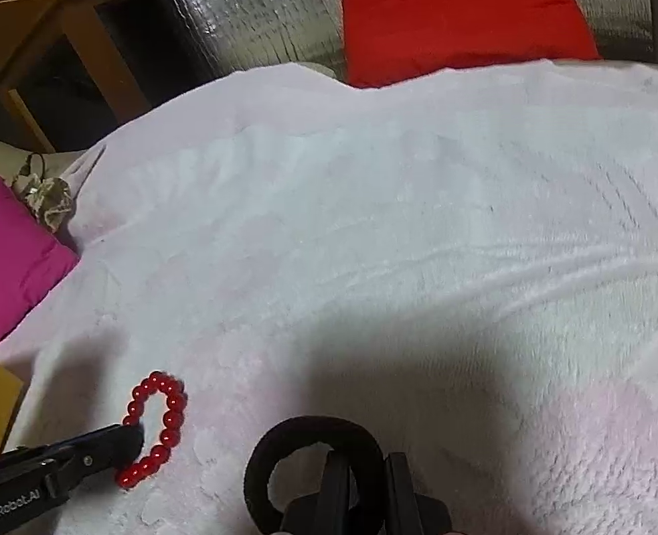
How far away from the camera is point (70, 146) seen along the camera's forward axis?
89.8cm

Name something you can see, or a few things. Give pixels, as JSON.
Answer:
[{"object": "black ring", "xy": [314, 473]}]

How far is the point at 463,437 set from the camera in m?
0.12

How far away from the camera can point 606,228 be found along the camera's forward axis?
164 mm

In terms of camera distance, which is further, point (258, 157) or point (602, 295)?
point (258, 157)

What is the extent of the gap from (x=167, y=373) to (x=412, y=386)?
14.1 cm

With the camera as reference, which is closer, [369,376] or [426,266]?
[369,376]

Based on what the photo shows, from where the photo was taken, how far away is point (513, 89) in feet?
1.11

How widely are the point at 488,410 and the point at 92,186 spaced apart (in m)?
0.64

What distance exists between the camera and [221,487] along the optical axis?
0.14m

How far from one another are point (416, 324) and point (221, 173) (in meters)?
0.33

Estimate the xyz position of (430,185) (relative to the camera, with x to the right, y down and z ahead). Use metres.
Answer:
(0.061, -0.052, 0.245)

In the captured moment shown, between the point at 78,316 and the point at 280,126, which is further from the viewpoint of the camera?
the point at 280,126

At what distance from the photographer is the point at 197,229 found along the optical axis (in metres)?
0.34

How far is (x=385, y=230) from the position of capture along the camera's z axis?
0.22 m

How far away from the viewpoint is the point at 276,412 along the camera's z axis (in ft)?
0.52

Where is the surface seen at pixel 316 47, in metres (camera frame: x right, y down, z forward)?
(-0.036, -0.509, 0.847)

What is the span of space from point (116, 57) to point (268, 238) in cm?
78.9
